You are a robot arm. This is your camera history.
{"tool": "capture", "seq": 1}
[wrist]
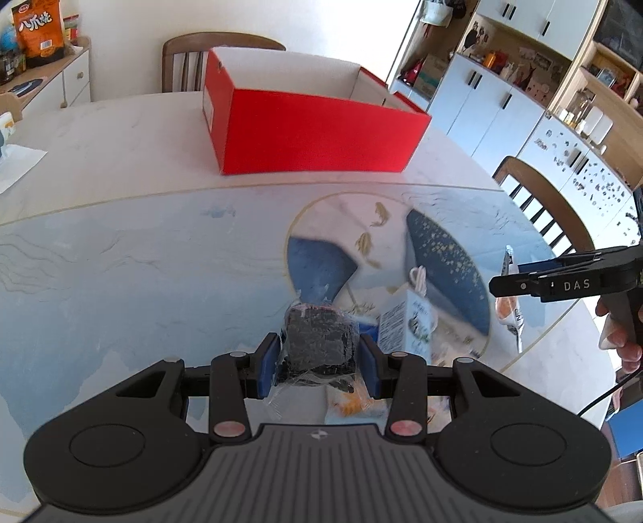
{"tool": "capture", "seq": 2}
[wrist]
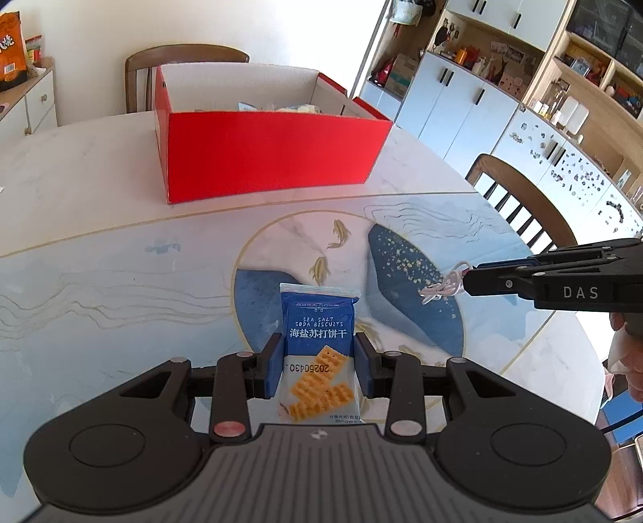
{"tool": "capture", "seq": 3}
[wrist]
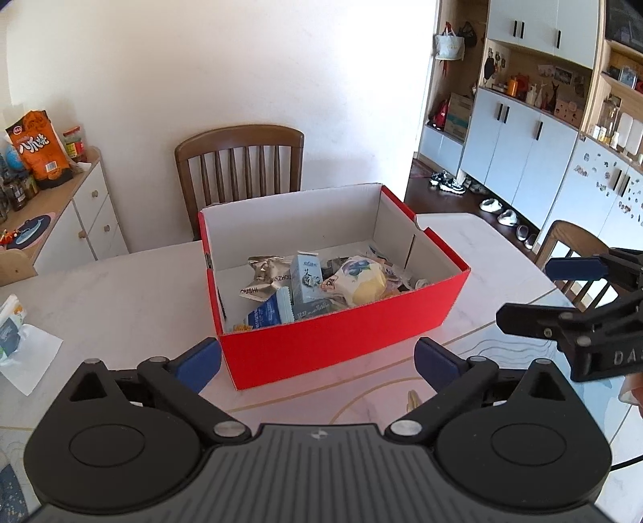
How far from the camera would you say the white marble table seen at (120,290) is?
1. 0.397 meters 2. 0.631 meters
1
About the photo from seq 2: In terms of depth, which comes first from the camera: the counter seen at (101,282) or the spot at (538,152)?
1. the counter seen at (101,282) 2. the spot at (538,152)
1
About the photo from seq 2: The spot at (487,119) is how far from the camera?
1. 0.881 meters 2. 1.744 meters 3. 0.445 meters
2
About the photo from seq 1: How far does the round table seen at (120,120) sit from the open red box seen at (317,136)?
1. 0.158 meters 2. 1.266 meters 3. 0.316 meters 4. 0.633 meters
3
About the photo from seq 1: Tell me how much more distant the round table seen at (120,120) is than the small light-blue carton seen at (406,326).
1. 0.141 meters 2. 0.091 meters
1
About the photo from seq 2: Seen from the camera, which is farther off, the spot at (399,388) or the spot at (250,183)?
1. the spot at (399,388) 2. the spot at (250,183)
2
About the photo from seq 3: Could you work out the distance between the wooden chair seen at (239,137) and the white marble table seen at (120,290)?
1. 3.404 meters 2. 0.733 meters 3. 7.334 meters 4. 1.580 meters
2
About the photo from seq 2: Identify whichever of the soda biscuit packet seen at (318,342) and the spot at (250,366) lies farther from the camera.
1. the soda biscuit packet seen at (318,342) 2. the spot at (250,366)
1
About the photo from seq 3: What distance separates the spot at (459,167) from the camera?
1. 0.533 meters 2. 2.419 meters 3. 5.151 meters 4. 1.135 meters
2
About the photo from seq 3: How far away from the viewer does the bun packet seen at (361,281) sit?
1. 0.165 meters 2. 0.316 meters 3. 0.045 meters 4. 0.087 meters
2
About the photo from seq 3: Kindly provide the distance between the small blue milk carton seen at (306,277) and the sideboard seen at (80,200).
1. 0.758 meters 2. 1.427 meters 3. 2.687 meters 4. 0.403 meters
1
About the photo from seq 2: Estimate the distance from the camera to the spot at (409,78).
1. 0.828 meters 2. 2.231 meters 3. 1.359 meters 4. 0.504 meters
2
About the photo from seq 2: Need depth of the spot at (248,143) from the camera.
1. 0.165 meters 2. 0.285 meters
2
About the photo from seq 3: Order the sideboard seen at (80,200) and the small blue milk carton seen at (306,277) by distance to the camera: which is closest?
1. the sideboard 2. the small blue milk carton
2
